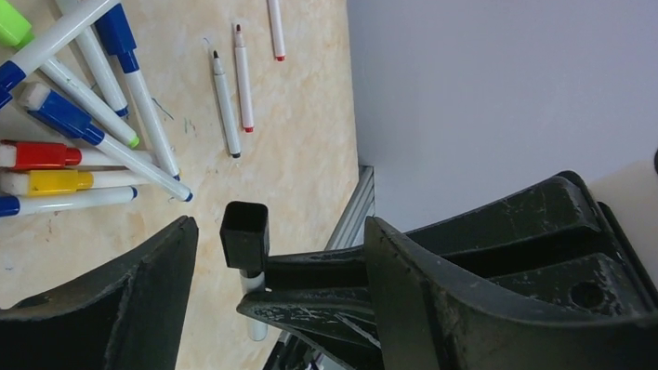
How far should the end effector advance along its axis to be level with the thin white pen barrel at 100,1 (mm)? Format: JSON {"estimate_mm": 95}
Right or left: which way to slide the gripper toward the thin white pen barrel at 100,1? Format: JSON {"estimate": "left"}
